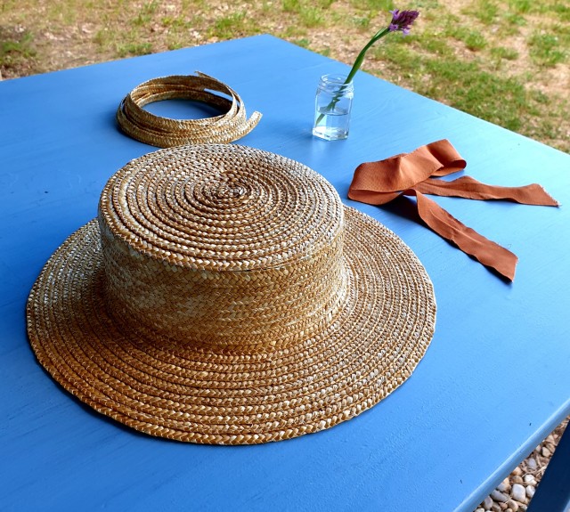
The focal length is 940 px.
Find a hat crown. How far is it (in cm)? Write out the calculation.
Location: (222, 248)
Opposite edges: (101, 227), (345, 268)
Size in pixels = √((345 - 101)² + (268 - 227)²) = 247 px
Real size ≈ 18.9 cm
Depth = focal length × real size / size in pixels = 940 × 18.9 / 247 = 71.9 cm
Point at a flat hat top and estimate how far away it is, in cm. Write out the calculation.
Location: (222, 208)
Opposite edges: (101, 201), (341, 214)
Size in pixels = √((341 - 101)² + (214 - 201)²) = 240 px
Real size ≈ 18.7 cm
Depth = focal length × real size / size in pixels = 940 × 18.7 / 240 = 73.2 cm
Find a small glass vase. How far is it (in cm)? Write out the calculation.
Location: (332, 108)
Opposite edges: (329, 140), (337, 75)
Size in pixels = √((337 - 329)² + (140 - 75)²) = 65 px
Real size ≈ 7.2 cm
Depth = focal length × real size / size in pixels = 940 × 7.2 / 65 = 104.1 cm
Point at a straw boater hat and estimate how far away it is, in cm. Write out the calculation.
Location: (230, 302)
Opposite edges: (30, 295), (433, 309)
Size in pixels = √((433 - 30)² + (309 - 295)²) = 403 px
Real size ≈ 30.7 cm
Depth = focal length × real size / size in pixels = 940 × 30.7 / 403 = 71.6 cm
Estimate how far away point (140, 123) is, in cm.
100.9
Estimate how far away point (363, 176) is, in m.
0.95
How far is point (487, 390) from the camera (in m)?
0.72
